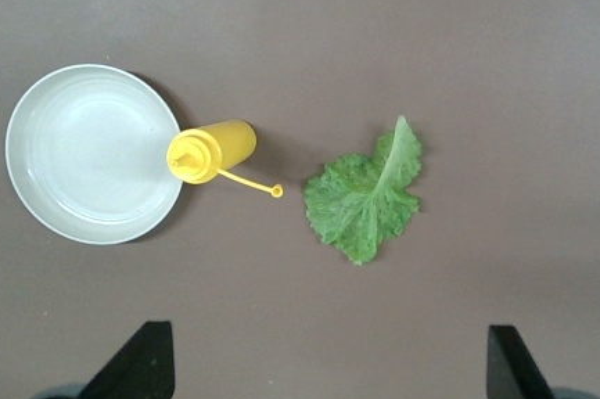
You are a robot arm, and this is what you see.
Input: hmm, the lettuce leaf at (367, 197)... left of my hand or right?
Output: right
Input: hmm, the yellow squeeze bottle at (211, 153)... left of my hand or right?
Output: left
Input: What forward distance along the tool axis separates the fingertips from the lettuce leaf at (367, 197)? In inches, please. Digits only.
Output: 16.5
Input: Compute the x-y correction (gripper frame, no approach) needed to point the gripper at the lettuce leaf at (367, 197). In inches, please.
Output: 0.5 right, 1.9 down
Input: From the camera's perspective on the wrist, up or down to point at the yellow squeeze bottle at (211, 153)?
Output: up
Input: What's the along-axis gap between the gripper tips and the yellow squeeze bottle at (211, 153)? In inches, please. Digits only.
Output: 11.6
